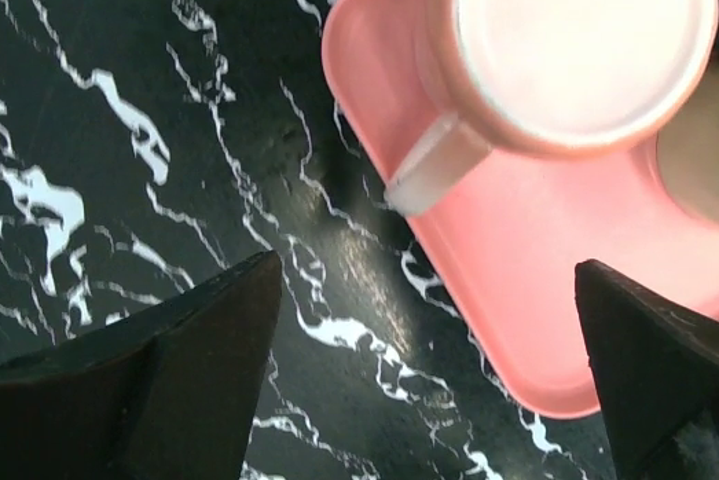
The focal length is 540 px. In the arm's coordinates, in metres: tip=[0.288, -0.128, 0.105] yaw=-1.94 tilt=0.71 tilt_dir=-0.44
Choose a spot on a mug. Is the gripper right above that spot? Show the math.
Mug: pixel (565, 32)
Going straight down, the gripper lands at: (420, 215)
Gap right in the image ≈ 0.034 m
Gap up in the image ≈ 0.065 m
Image right, in the arm's axes = (cos(yaw), sin(yaw)) = (cos(-1.94), sin(-1.94)) = (-0.361, -0.933)
Image up, in the arm's axes = (-sin(yaw), cos(yaw)) = (0.933, -0.361)
Move = gap right × image right + gap up × image up = 0.034 × (-0.361, -0.933) + 0.065 × (0.933, -0.361) = (0.048, -0.055) m
Goal = tip + move = (0.288, -0.128) + (0.048, -0.055) = (0.336, -0.183) m
Distance to move = √(0.048² + (-0.055)²) = 0.073 m
Lined up (within 0.02 m)? 0.073 ≥ 0.02, so no
